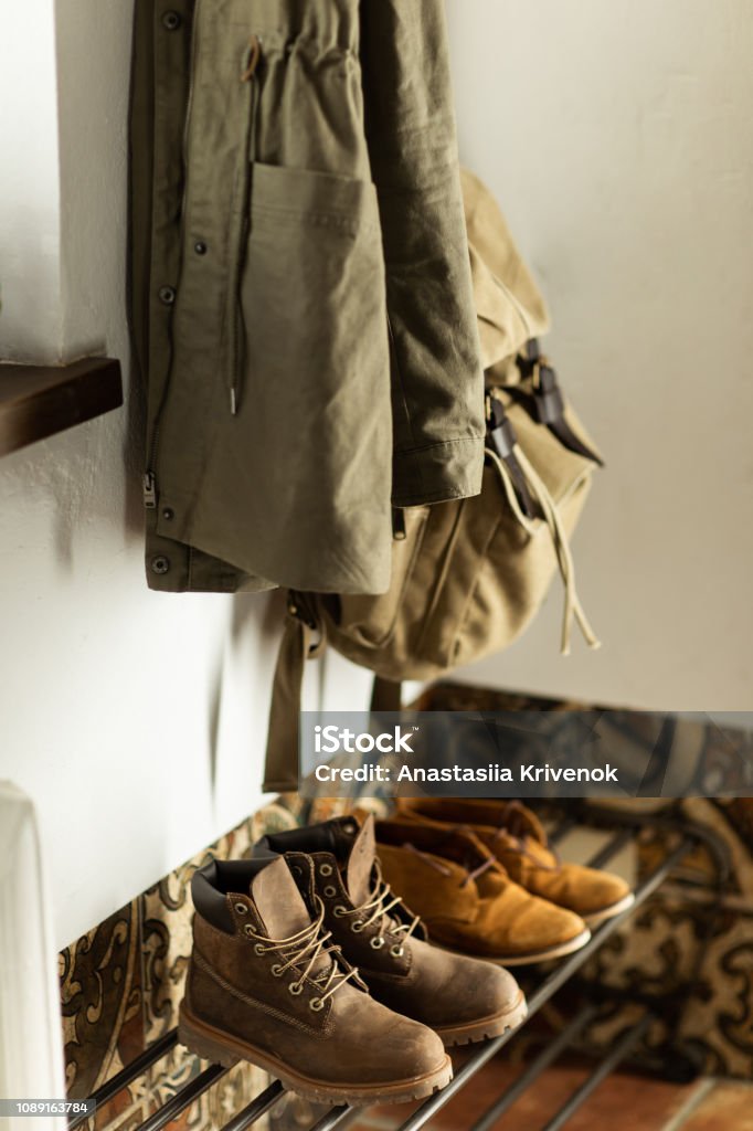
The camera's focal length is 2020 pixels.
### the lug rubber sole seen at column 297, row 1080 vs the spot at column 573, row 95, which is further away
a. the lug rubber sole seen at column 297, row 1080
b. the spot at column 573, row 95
b.

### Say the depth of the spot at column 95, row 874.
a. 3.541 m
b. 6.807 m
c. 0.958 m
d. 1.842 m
d.

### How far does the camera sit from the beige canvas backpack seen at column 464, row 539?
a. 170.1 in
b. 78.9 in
b.

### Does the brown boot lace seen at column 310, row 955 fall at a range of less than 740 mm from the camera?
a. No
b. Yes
a.

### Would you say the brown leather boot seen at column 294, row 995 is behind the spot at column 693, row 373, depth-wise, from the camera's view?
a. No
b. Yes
a.

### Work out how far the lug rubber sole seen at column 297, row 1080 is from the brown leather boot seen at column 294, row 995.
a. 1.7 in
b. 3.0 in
b.

